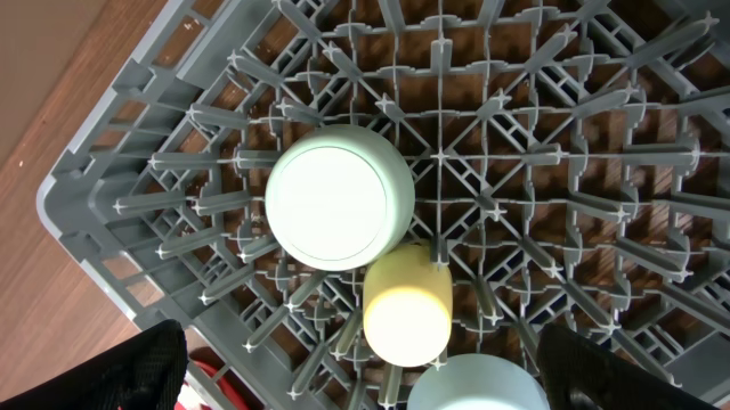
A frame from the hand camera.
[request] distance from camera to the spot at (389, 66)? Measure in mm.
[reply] Approx. 336 mm.
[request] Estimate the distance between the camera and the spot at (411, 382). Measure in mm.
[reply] Approx. 359 mm.
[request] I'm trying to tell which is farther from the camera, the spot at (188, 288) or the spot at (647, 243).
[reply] The spot at (188, 288).
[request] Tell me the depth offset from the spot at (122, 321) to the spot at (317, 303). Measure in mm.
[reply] Approx. -74 mm.
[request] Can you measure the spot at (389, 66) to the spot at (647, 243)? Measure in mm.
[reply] Approx. 271 mm.
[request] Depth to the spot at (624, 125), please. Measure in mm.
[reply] Approx. 304 mm.
